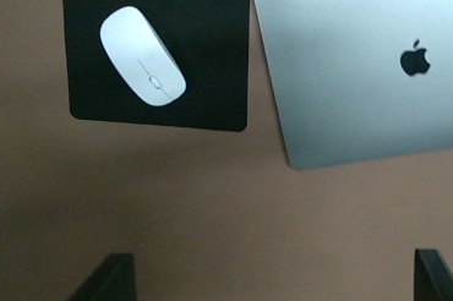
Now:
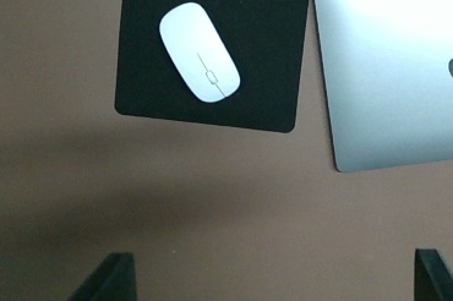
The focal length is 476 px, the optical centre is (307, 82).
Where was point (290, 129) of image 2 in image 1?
[242, 128]
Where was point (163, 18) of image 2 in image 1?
[103, 25]
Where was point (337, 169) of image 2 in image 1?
[291, 167]
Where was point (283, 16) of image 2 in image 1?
[224, 15]
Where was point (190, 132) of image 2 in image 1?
[144, 134]
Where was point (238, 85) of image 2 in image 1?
[184, 88]
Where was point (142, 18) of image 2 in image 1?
[83, 25]
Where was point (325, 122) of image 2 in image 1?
[276, 121]
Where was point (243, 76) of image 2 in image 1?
[188, 79]
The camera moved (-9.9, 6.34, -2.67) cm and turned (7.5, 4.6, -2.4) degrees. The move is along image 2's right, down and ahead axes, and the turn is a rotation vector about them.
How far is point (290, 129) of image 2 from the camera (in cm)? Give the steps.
In image 1: (242, 128)
Lens distortion: small
Corrected for the turn = (242, 128) rotated by (-7.5, -4.6, 2.4) degrees = (197, 190)
Parallax in x = 197 − 290 = -93 px
Pixels from centre = 197 − 307 = -110 px
Depth = (focal length × move right − pixels from centre × move ahead) / parallax = (476 × (-9.9) − (-110) × (-2.67)) / (-93) = (-4712.4 − 293.7) / (-93) = -5006.1 / (-93) = 53.8 cm
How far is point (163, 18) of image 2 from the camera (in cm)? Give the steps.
In image 1: (103, 25)
Lens distortion: small
Corrected for the turn = (103, 25) rotated by (-7.5, -4.6, 2.4) degrees = (59, 77)
Parallax in x = 59 − 163 = -104 px
Pixels from centre = 59 − 307 = -248 px
Depth = (focal length × move right − pixels from centre × move ahead) / parallax = (476 × (-9.9) − (-248) × (-2.67)) / (-104) = (-4712.4 − 662.16) / (-104) = -5374.56 / (-104) = 51.7 cm
